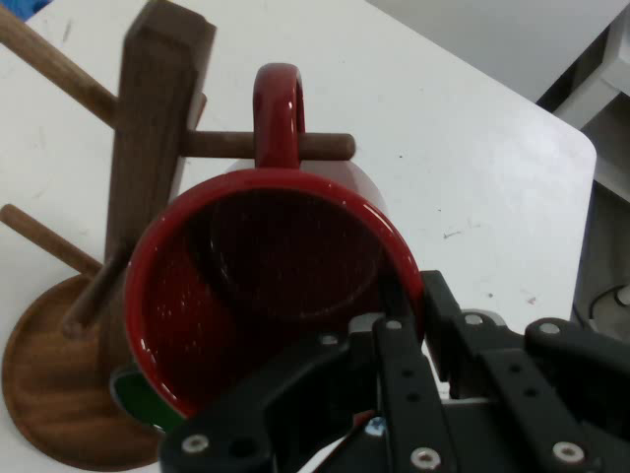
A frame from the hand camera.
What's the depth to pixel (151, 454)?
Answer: ~38.3 cm
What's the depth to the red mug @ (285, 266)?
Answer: ~25.1 cm
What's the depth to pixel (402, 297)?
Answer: ~17.5 cm
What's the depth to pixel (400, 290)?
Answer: ~18.1 cm
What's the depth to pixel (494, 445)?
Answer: ~10.5 cm
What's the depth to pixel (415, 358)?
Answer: ~12.9 cm
